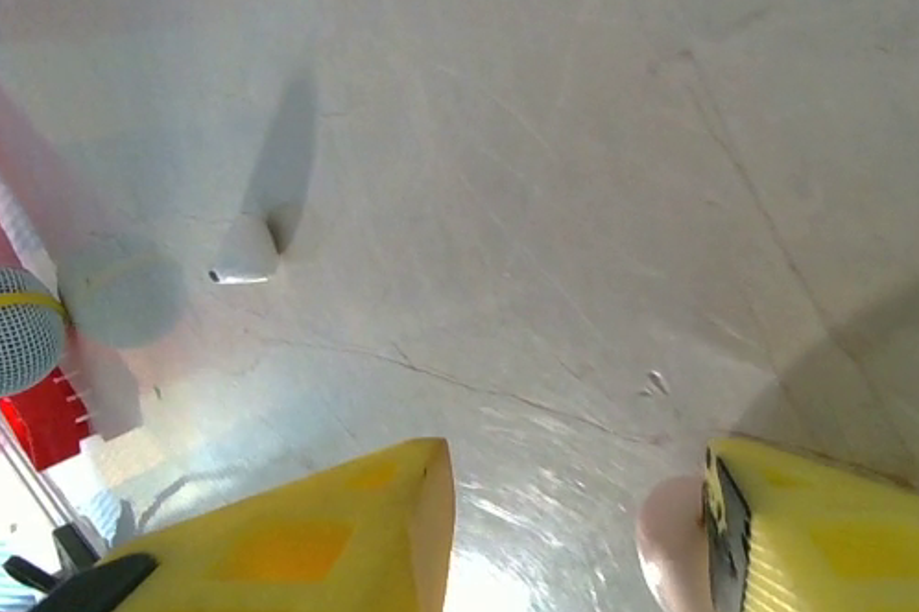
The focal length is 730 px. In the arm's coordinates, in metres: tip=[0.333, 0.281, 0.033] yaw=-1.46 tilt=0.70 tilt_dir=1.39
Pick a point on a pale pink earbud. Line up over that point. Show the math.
Pale pink earbud: pixel (670, 570)
Spot straight below the gripper: (662, 409)
Gap right in the picture ~ 0.009 m
Gap up in the picture ~ -0.017 m
Picture right, in the arm's axes = (cos(yaw), sin(yaw)) = (cos(-1.46), sin(-1.46)) = (0.111, -0.994)
Picture up, in the arm's axes = (-sin(yaw), cos(yaw)) = (0.994, 0.111)
Move = gap right * picture right + gap up * picture up = 0.009 * (0.111, -0.994) + (-0.017) * (0.994, 0.111) = (-0.016, -0.011) m
Goal = tip + move = (0.333, 0.281) + (-0.016, -0.011) = (0.317, 0.270) m
Length of the move = sqrt((-0.016)**2 + (-0.011)**2) = 0.019 m
Lined up before moving (within 0.02 m)? 0.019 < 0.02, so yes
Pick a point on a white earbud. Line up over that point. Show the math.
White earbud: pixel (244, 251)
Spot straight below the gripper: (662, 409)
Gap right in the picture ~ -0.107 m
Gap up in the picture ~ 0.005 m
Picture right, in the arm's axes = (cos(yaw), sin(yaw)) = (cos(-1.46), sin(-1.46)) = (0.111, -0.994)
Picture up, in the arm's axes = (-sin(yaw), cos(yaw)) = (0.994, 0.111)
Move = gap right * picture right + gap up * picture up = -0.107 * (0.111, -0.994) + 0.005 * (0.994, 0.111) = (-0.007, 0.107) m
Goal = tip + move = (0.333, 0.281) + (-0.007, 0.107) = (0.326, 0.388) m
Length of the move = sqrt((-0.007)**2 + 0.107**2) = 0.107 m
Lined up before moving (within 0.02 m)? 0.107 >= 0.02, so no
